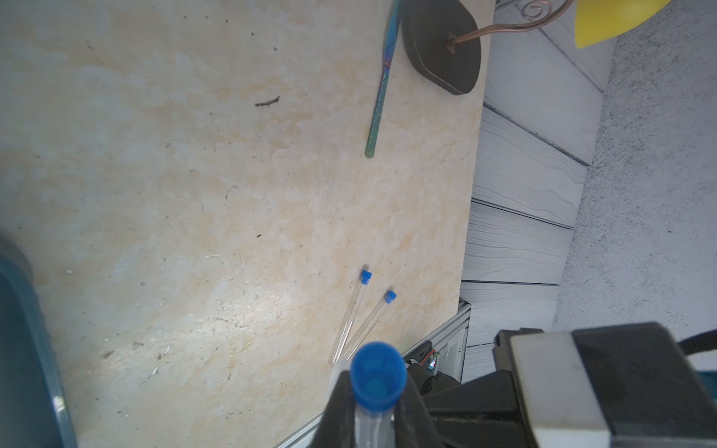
Let me know the depth of the blue cap at <376, 372>. Roughly is fine.
Estimated at 8 cm.
Find the distance between the test tube at <387, 299> and the blue cap at <376, 372>. Roughly is fine.
roughly 41 cm
Does the blue cap at <376, 372> surpass 3 cm in width? Reply YES or NO.
NO
